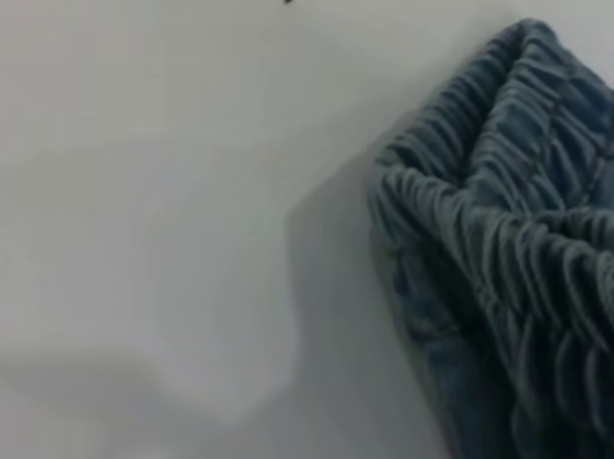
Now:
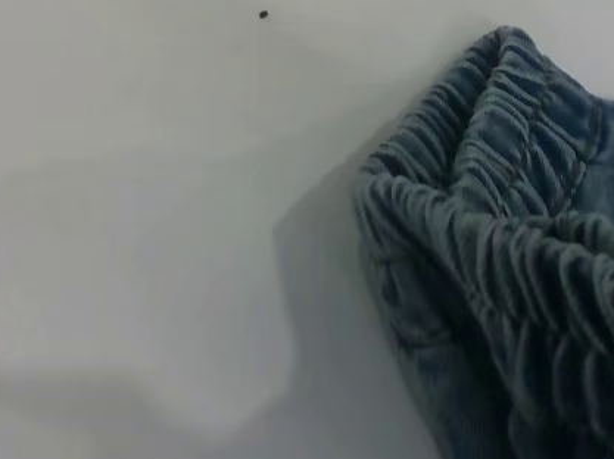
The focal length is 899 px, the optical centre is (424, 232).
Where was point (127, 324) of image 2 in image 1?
[136, 309]
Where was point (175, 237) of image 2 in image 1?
[188, 223]
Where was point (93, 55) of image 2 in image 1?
[112, 37]
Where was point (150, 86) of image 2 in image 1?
[168, 70]
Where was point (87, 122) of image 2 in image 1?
[104, 105]
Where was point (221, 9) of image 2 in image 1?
out of view
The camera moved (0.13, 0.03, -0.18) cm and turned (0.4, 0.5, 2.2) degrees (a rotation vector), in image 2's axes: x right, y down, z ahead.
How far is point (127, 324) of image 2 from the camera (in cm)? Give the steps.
Same point in image 1: (136, 309)
Lens distortion: small
Without the rotation = (136, 309) rotated by (-0.4, -0.5, -2.2) degrees = (130, 327)
Shift in x = 130 - 127 = 3 px, too small to triangulate
Depth by eye ≈ 19.4 cm
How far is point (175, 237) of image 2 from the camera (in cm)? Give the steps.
Same point in image 1: (188, 223)
Lens distortion: small
Without the rotation = (188, 223) rotated by (-0.4, -0.5, -2.2) degrees = (180, 238)
Shift in x = 180 - 175 = 5 px, too small to triangulate
Depth by eye ≈ 20.7 cm
